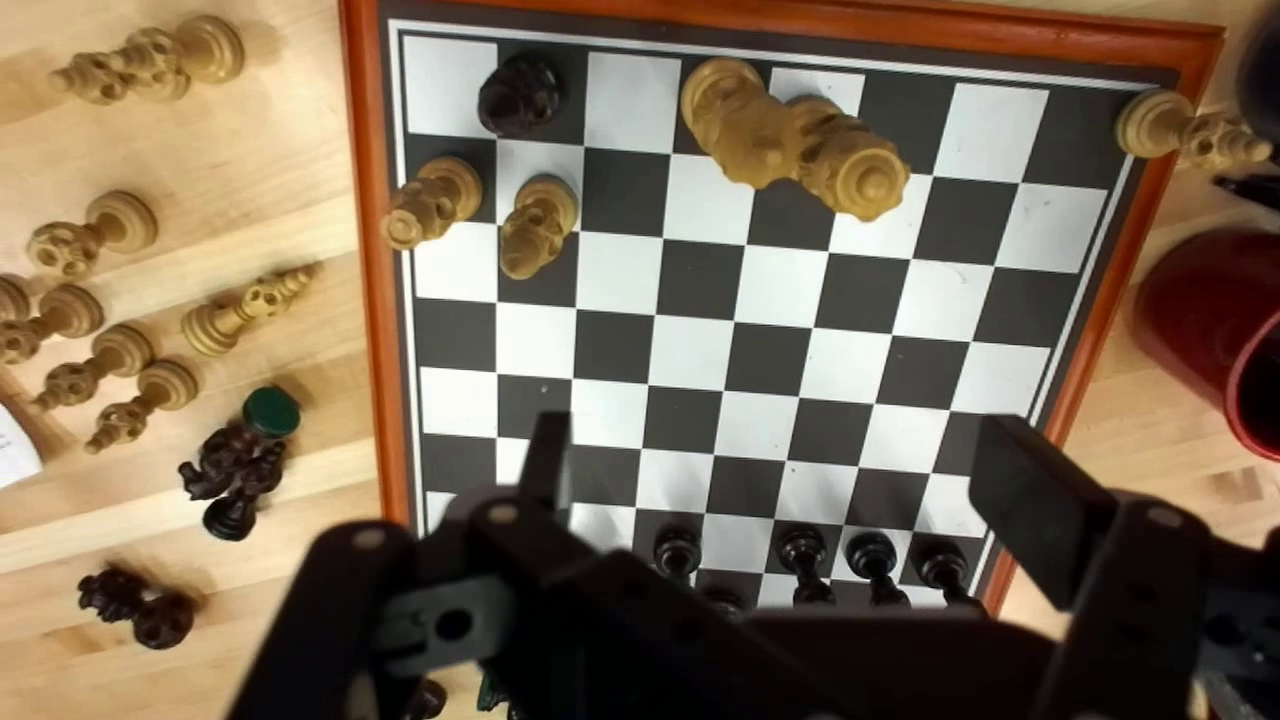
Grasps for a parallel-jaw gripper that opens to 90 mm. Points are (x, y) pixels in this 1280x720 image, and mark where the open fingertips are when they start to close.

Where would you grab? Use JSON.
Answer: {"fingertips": [[235, 264], [280, 330]]}

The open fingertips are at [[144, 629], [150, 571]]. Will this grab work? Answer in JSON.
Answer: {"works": true}

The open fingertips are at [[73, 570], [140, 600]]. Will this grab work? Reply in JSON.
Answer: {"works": false, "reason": "finger_hits_object"}

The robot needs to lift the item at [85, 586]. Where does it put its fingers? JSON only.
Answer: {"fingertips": [[70, 586], [208, 614]]}

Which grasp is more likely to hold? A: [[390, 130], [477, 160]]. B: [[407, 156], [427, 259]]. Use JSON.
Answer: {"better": "B", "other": "misses"}

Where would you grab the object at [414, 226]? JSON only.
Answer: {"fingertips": [[392, 272], [459, 134]]}

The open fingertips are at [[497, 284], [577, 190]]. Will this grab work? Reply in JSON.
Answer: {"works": true}

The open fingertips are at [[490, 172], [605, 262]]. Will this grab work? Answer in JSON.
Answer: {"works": false, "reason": "slips"}

